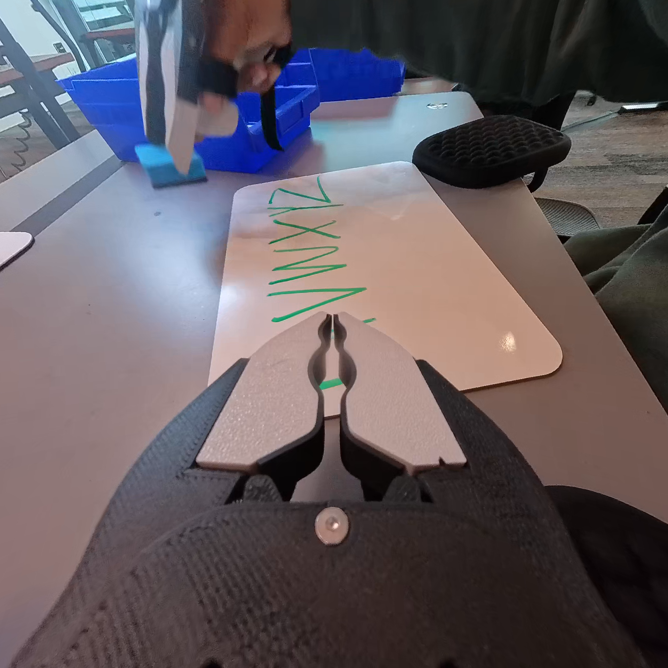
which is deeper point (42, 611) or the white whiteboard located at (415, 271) The white whiteboard located at (415, 271).
